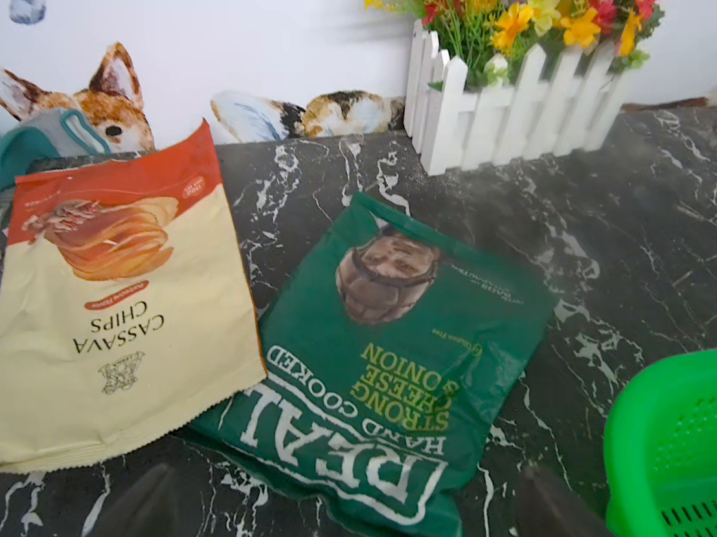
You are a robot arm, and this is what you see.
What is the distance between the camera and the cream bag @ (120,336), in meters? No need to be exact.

0.33 meters

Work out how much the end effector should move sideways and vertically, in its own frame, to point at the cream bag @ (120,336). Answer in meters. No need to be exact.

Left by 0.17 meters / down by 0.12 meters

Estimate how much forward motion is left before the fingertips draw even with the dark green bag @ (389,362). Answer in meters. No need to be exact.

0.17 meters

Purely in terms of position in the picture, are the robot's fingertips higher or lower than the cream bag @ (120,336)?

Lower

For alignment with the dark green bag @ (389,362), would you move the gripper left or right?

Right

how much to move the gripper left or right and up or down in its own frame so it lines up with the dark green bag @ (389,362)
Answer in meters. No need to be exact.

Right by 0.02 meters / down by 0.11 meters

